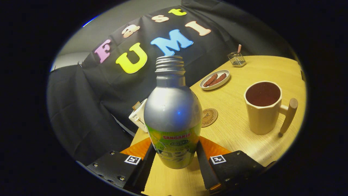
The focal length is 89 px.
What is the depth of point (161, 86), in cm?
8.4
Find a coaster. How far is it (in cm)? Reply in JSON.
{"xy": [209, 117], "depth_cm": 30.2}
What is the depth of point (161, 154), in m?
0.10
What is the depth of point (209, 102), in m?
0.39
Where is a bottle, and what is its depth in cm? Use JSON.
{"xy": [172, 114], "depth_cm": 7.4}
